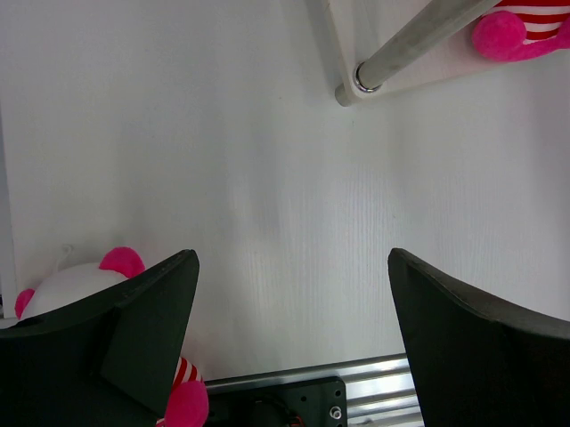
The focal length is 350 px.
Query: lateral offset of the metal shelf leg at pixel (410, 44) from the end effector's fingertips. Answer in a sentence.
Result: The left/right gap between the gripper fingers and the metal shelf leg at pixel (410, 44) measures 79 millimeters to the right.
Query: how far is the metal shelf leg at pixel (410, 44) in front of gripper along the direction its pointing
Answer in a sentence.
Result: In the pointing direction, the distance still to close between the jaws and the metal shelf leg at pixel (410, 44) is 158 millimeters.
